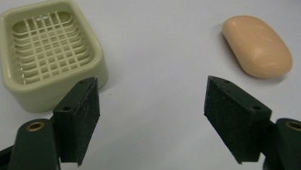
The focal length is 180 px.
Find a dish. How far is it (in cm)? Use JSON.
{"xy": [50, 54], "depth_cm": 18.6}
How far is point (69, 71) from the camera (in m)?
0.149
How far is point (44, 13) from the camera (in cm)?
21.0
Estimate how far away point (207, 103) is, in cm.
9.9
